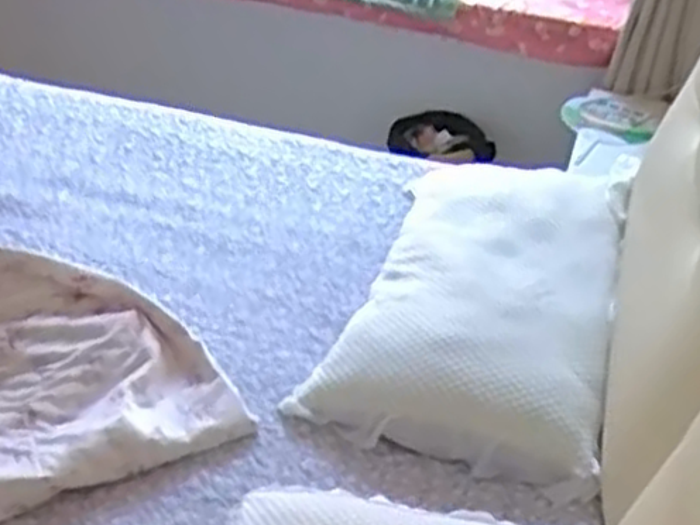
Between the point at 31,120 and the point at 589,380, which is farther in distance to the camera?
the point at 31,120

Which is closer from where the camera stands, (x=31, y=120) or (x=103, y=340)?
(x=103, y=340)

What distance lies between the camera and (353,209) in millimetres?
1818

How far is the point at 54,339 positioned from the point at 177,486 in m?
0.293

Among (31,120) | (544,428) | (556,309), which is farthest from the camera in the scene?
(31,120)

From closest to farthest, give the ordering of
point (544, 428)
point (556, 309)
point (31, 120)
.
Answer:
point (544, 428), point (556, 309), point (31, 120)

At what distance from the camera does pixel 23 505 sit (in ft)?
4.165

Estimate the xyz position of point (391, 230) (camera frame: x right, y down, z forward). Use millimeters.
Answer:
(76, -57, 1775)

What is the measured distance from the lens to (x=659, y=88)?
7.332ft

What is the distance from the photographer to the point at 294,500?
121.8 centimetres

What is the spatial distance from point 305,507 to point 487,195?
27.04 inches

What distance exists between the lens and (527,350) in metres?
1.395

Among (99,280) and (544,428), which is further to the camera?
(99,280)

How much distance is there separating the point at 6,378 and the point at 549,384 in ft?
2.504

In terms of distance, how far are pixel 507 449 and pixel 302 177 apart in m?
0.742

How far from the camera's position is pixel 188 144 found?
1.925 meters

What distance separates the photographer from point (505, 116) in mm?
2431

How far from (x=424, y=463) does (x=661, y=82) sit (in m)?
1.275

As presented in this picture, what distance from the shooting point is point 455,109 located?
8.111ft

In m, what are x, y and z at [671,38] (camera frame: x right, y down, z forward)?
(0.713, -0.496, 2.173)

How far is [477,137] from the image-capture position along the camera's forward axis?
8.065 feet

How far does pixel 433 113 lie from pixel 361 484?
4.365ft

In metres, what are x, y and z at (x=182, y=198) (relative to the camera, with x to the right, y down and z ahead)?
(-0.303, -0.116, 1.799)
